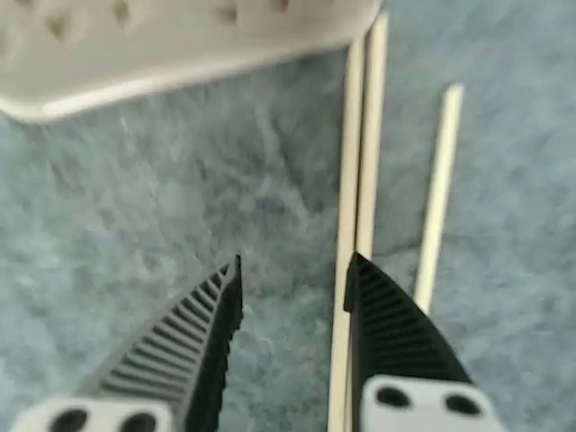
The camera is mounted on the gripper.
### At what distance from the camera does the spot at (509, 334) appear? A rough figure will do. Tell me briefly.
About 16 cm.

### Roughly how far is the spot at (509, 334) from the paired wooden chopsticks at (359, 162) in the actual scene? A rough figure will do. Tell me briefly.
Around 9 cm, point to point.

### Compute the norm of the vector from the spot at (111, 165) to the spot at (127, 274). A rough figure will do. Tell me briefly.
Somewhere around 4 cm.

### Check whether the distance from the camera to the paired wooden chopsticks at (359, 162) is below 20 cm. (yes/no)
Yes.

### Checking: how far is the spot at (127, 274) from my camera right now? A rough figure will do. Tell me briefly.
It's about 15 cm away.

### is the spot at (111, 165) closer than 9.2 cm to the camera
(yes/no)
No.

